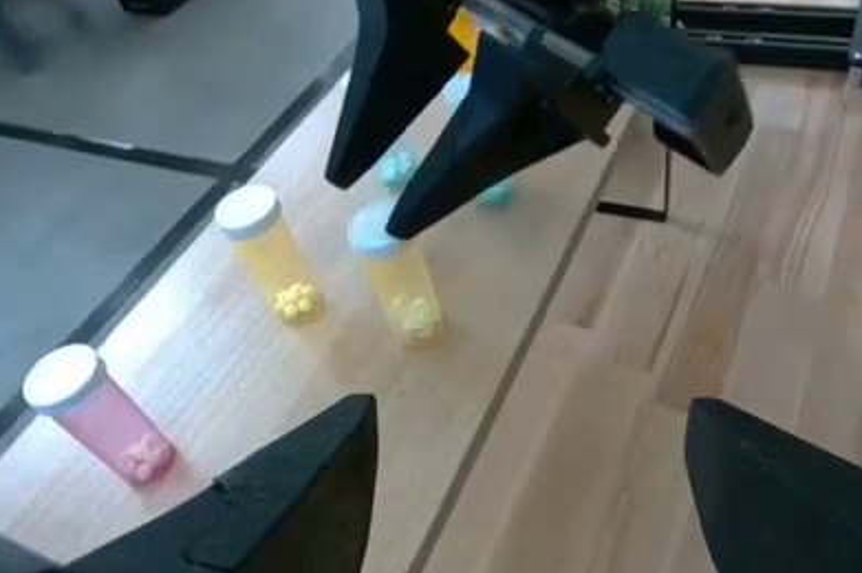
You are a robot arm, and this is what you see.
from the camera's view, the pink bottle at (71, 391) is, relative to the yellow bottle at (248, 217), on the left.
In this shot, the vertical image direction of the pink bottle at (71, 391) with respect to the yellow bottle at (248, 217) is down.
